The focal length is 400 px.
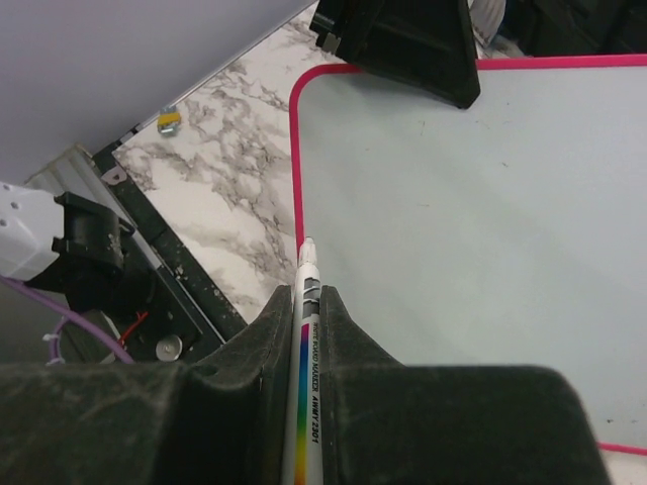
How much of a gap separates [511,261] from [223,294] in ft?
1.002

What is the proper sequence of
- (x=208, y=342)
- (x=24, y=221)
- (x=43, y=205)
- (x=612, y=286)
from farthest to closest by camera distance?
1. (x=208, y=342)
2. (x=43, y=205)
3. (x=24, y=221)
4. (x=612, y=286)

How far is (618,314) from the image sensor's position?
257 mm

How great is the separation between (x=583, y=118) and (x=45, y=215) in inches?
15.29

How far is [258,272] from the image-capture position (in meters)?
0.448

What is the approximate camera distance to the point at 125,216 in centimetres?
52.3

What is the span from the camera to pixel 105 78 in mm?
557

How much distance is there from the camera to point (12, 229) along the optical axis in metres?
0.290

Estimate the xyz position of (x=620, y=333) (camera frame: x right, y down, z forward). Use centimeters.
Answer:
(19.7, 6.0, 26.3)

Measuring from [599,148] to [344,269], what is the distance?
16.9 cm

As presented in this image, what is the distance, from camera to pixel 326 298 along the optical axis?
4.98 inches

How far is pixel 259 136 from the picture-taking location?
1.763 feet

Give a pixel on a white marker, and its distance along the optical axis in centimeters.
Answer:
(304, 375), 10.2 centimeters

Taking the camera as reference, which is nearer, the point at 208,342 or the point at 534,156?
the point at 534,156

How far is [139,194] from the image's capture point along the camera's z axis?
1.773ft

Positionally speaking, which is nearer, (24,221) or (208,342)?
(24,221)

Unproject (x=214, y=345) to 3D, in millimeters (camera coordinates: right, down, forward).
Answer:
(-119, 107, 422)

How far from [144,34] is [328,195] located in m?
0.471
